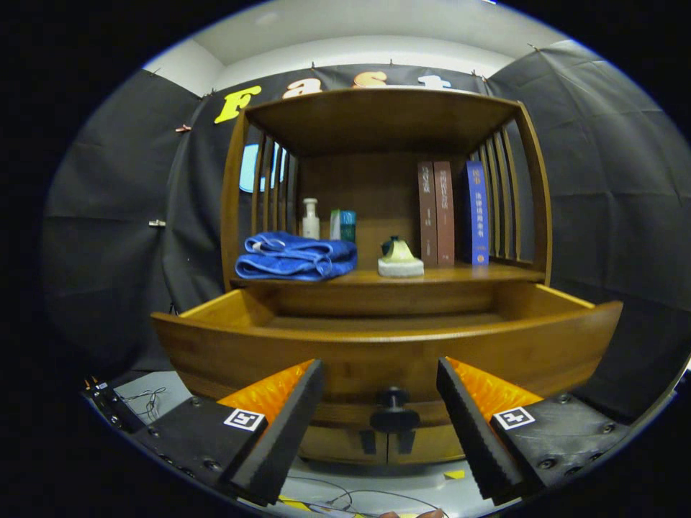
- depth reading for the white pump bottle at (310, 219) (mm): 568
- the countertop at (463, 275) camera distance (mm): 339
- less depth (the point at (318, 314) vs the small teal box at (345, 225)): point at (318, 314)
- the wooden drawer at (384, 345)-to-point at (339, 328) depth gap (mm): 264
- distance camera to the folded blue towel at (296, 257) (mm): 354
